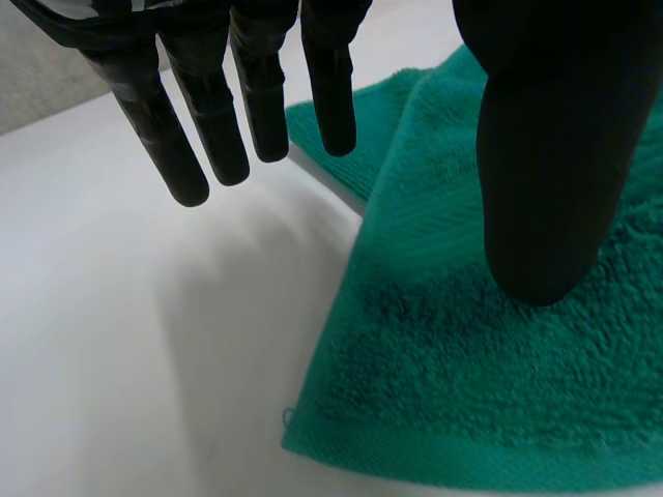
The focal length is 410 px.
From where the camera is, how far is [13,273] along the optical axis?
0.239 meters

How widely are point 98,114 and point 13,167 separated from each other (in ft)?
0.366

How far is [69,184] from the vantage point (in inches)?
12.58

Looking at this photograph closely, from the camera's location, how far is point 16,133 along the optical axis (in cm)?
49.3

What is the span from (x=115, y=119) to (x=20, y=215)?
167 mm

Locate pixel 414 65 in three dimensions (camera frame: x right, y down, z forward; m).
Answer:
(0.068, -0.155, 0.336)

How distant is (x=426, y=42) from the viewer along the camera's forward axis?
37.5cm

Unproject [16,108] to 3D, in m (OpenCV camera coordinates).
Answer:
(-0.404, -0.184, 0.515)

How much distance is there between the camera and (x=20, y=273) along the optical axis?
0.238 meters

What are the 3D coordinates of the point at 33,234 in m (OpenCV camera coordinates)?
(-0.201, -0.012, 0.270)

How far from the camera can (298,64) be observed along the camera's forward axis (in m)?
0.416

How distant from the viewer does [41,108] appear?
1.728ft

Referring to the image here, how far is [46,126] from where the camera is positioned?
474 millimetres

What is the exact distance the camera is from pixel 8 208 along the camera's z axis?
1.034 ft
